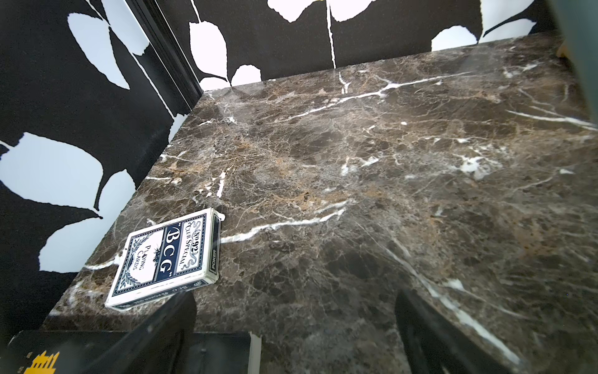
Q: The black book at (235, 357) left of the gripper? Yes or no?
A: yes
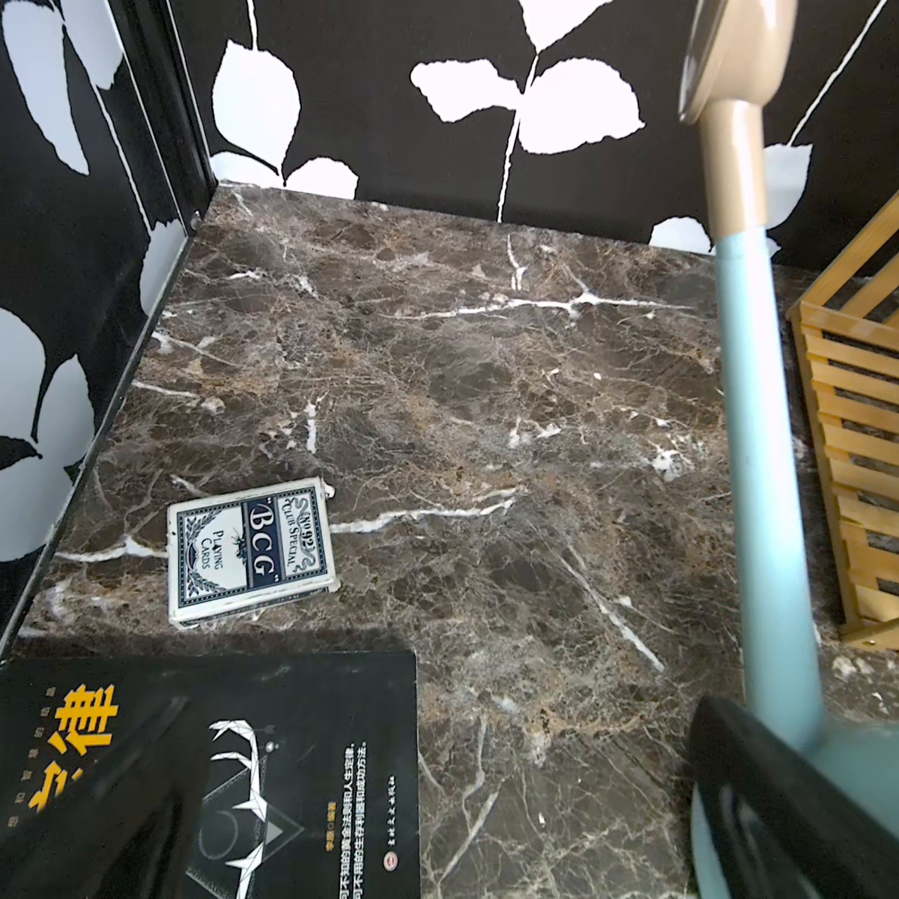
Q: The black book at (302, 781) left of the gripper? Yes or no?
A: yes
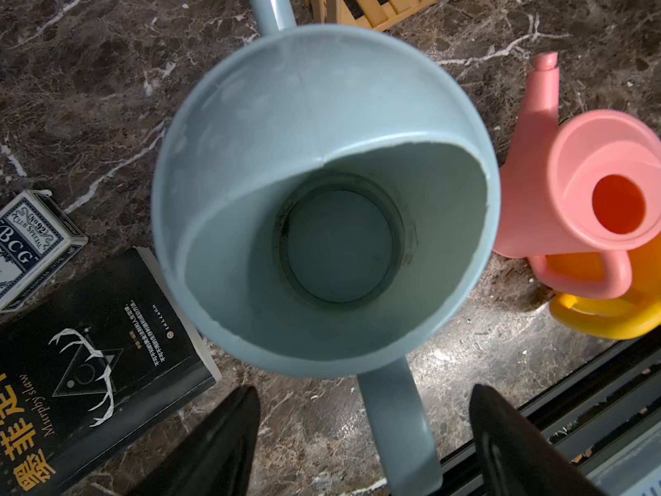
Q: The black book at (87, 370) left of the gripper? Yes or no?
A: yes
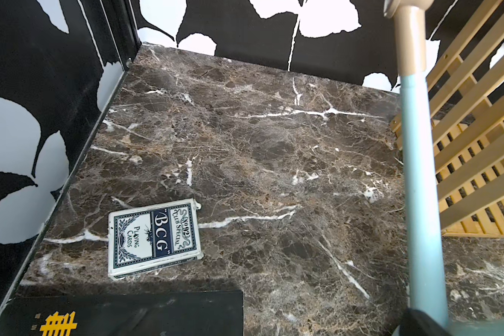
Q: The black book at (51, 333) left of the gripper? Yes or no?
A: yes
